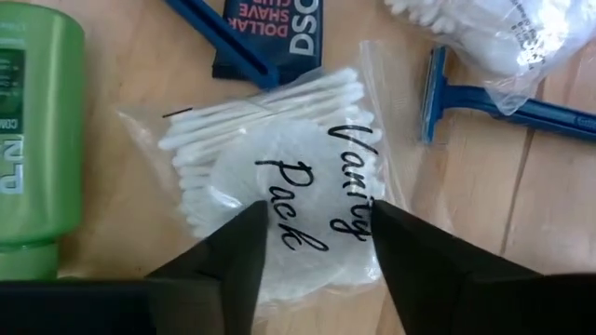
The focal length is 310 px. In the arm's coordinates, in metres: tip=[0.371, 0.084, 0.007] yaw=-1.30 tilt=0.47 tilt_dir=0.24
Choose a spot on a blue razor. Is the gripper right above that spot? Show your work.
Blue razor: at (468, 97)
Where the gripper would land: (326, 217)
Offset right in the image ≈ 0.057 m
Offset up in the image ≈ 0.047 m
Image right, in the arm's axes = (cos(yaw), sin(yaw)) = (cos(-1.30), sin(-1.30)) = (0.267, -0.964)
Image up, in the arm's axes = (-sin(yaw), cos(yaw)) = (0.964, 0.267)
Move = offset right × image right + offset up × image up = 0.057 × (0.267, -0.964) + 0.047 × (0.964, 0.267) = (0.061, -0.042) m
Target = tip + move = (0.371, 0.084) + (0.061, -0.042) = (0.432, 0.042) m
Distance to move = √(0.061² + (-0.042)²) = 0.074 m
Lined up (within 0.02 m)? 0.074 ≥ 0.02, so no
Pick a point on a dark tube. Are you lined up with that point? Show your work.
Dark tube: at (270, 28)
Where the gripper would land: (326, 217)
Offset right in the image ≈ -0.022 m
Offset up in the image ≈ 0.076 m
Image right, in the arm's axes = (cos(yaw), sin(yaw)) = (cos(-1.30), sin(-1.30)) = (0.267, -0.964)
Image up, in the arm's axes = (-sin(yaw), cos(yaw)) = (0.964, 0.267)
Move = offset right × image right + offset up × image up = -0.022 × (0.267, -0.964) + 0.076 × (0.964, 0.267) = (0.067, 0.041) m
Target = tip + move = (0.371, 0.084) + (0.067, 0.041) = (0.438, 0.125) m
Distance to move = √(0.067² + 0.041²) = 0.079 m
Lined up (within 0.02 m)? 0.079 ≥ 0.02, so no
